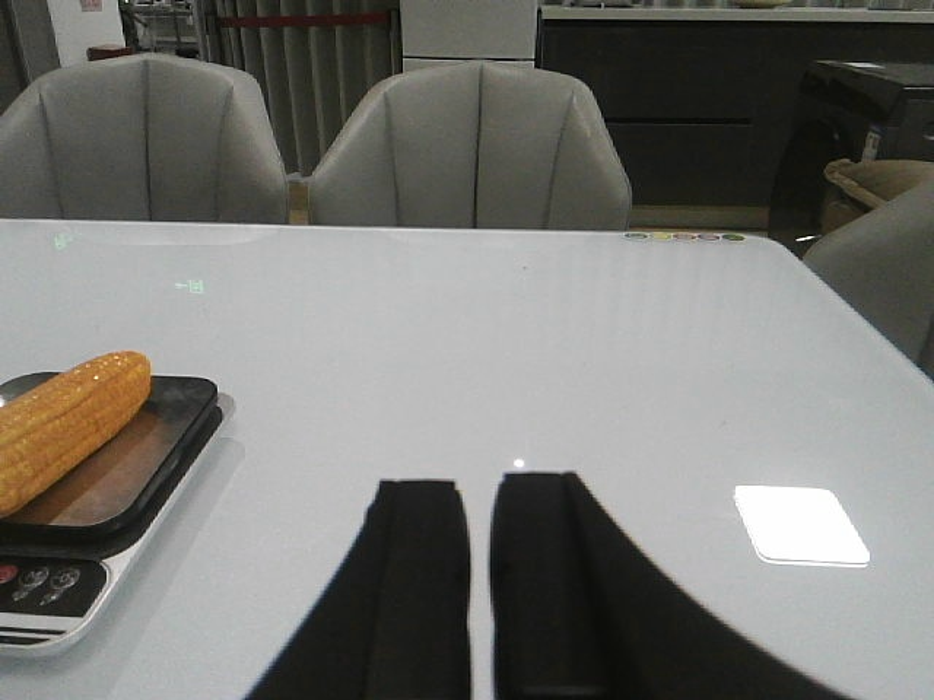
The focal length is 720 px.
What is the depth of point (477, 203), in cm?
115.5
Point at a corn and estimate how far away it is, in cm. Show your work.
Position in the image: (60, 422)
Edge pixels: (36, 388), (87, 455)
Size in pixels = √((87 − 36)² + (455 − 388)²) = 84 px
Physical size ≈ 4.2 cm
Depth = focal length × physical size ÷ size in pixels = 720 × 4.2 ÷ 84 = 36.0 cm
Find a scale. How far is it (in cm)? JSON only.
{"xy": [69, 546], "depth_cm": 33.7}
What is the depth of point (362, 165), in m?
1.095
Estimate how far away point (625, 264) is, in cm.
76.0
